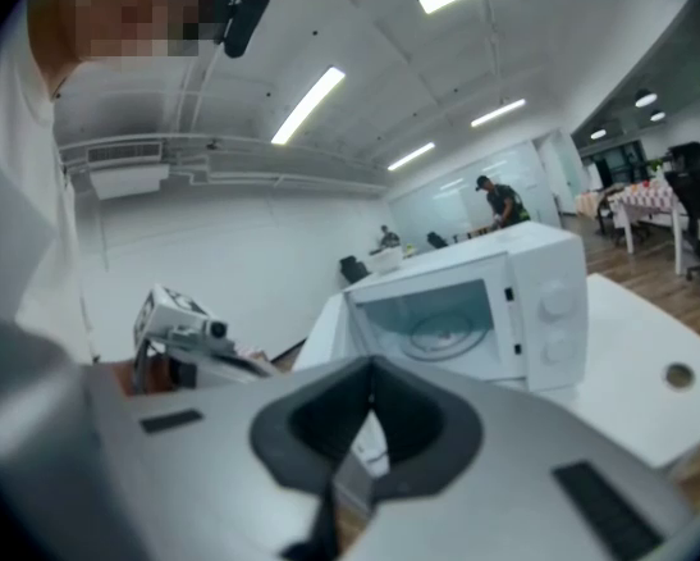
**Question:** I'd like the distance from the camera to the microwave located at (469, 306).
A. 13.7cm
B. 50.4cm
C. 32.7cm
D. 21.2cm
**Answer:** B

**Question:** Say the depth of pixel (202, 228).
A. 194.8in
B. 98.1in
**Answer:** B

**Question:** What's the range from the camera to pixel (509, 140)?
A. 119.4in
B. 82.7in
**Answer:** A

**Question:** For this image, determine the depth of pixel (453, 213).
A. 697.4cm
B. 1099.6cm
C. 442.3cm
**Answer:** C

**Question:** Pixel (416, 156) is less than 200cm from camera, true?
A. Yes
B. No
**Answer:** B

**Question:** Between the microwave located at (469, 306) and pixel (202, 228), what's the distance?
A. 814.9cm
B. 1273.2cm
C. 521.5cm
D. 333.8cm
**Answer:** D

